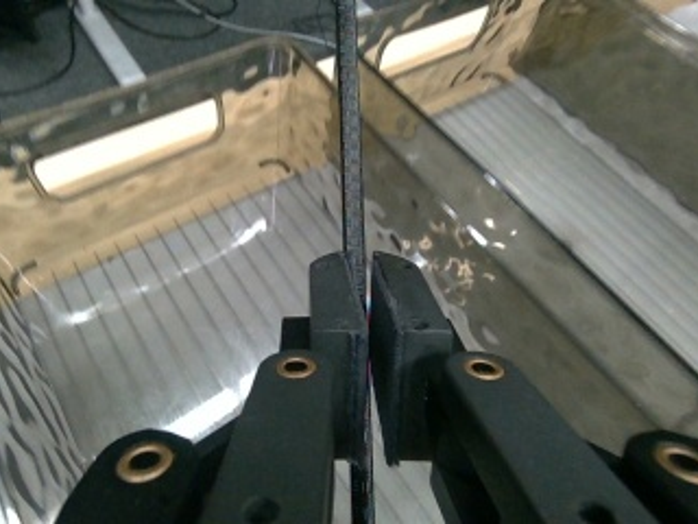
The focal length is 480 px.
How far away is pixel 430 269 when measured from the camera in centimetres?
19.6

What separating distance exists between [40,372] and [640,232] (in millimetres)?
310

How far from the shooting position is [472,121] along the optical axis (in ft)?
1.004

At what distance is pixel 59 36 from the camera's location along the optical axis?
1.230 metres

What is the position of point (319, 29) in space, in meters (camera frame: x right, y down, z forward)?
(-0.090, -0.690, 1.399)

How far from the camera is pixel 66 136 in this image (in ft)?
0.573

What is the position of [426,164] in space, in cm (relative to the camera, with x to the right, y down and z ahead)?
(3.2, -4.0, 19.9)

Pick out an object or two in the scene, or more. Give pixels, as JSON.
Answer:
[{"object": "thin black chopstick", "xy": [350, 132]}]

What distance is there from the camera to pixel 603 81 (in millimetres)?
290

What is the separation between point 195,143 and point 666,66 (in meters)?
0.246

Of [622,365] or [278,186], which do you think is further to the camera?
[278,186]

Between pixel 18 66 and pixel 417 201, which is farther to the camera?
pixel 18 66

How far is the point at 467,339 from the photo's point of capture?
19.9 centimetres

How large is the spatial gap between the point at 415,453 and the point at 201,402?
0.442 ft

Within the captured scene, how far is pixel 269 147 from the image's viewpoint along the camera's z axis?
24.9 centimetres

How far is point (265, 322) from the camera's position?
0.214 meters

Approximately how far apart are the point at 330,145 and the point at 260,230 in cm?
5.6

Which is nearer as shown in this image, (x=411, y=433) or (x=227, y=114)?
(x=411, y=433)
